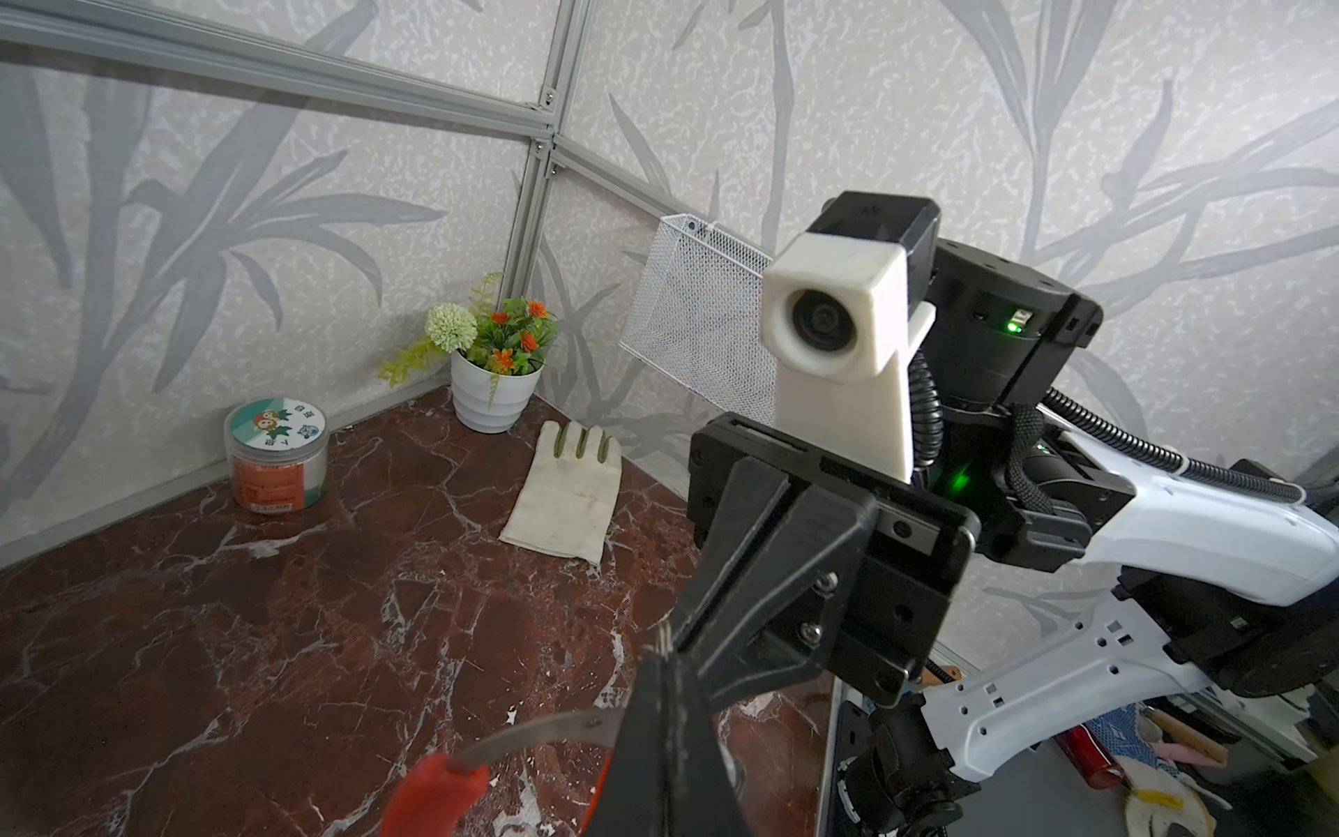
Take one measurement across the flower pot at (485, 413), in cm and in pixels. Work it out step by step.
Actual span ≈ 10.5 cm
Edge pixels: (452, 389), (527, 402)
Span in the image = √((527 - 452)² + (402 - 389)²) = 76 px
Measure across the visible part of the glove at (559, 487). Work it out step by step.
Actual span ≈ 12.9 cm
Edge pixels: (526, 478), (614, 502)
Span in the image = √((614 - 526)² + (502 - 478)²) = 91 px
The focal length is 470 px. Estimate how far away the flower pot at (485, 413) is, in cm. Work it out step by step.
Depth = focal length × actual span / span in the image = 470 × 10.5 / 76 = 64.9 cm
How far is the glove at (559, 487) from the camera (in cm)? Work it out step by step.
Depth = focal length × actual span / span in the image = 470 × 12.9 / 91 = 66.6 cm
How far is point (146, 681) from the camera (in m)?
0.366
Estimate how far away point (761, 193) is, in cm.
63.7
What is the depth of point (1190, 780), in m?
0.695
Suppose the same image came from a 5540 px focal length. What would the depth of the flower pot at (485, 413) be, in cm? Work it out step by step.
Depth = focal length × actual span / span in the image = 5540 × 10.5 / 76 = 765.4 cm
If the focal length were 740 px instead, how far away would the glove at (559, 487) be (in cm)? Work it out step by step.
Depth = focal length × actual span / span in the image = 740 × 12.9 / 91 = 104.9 cm
